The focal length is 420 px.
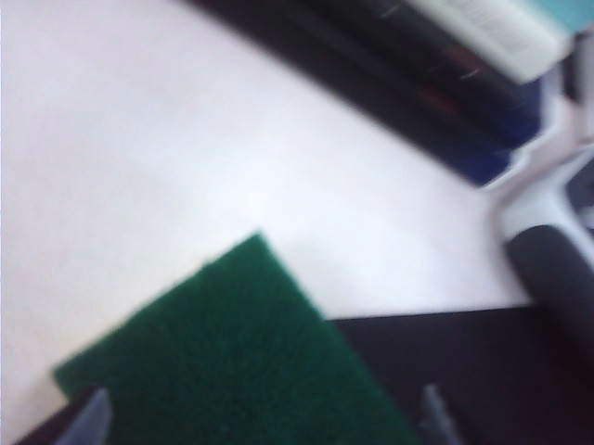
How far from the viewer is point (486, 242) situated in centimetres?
24.0

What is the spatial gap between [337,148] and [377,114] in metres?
0.03

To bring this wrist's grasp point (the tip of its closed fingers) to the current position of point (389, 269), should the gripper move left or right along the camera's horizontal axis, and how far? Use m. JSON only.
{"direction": "right", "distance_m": 0.049}

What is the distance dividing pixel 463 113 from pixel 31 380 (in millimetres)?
217

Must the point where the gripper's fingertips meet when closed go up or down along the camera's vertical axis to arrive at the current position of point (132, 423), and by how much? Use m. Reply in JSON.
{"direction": "down", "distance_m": 0.018}

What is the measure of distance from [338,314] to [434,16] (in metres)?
0.15

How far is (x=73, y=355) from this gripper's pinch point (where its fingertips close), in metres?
0.07

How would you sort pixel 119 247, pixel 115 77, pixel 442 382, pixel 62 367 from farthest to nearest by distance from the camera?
pixel 442 382 → pixel 115 77 → pixel 119 247 → pixel 62 367

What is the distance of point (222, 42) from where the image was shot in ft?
0.66

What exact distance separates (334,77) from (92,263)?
143mm

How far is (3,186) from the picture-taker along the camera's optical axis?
13.9 centimetres

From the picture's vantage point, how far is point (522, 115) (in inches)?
8.59

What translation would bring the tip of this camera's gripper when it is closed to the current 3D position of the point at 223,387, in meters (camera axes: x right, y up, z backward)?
(-0.016, -0.012, -0.034)

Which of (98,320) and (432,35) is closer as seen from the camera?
(98,320)

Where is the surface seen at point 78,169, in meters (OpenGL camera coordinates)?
(-0.081, 0.020, -0.152)

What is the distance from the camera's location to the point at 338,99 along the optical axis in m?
0.22

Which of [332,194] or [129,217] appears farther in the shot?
[332,194]

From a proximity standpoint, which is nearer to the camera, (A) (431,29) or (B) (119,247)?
(B) (119,247)

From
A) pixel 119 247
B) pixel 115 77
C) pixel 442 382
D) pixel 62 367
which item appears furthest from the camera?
pixel 442 382

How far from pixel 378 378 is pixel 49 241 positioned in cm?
13.4

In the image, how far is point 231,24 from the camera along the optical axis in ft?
0.67

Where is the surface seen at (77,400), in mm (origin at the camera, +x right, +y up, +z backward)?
(-46, -36, -85)

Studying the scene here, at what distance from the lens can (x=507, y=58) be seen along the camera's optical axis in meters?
0.21

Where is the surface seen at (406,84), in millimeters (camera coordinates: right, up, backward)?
(51, 70, -213)

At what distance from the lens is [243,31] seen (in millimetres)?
205

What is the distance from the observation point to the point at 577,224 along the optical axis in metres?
0.21

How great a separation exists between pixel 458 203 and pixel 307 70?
112 millimetres
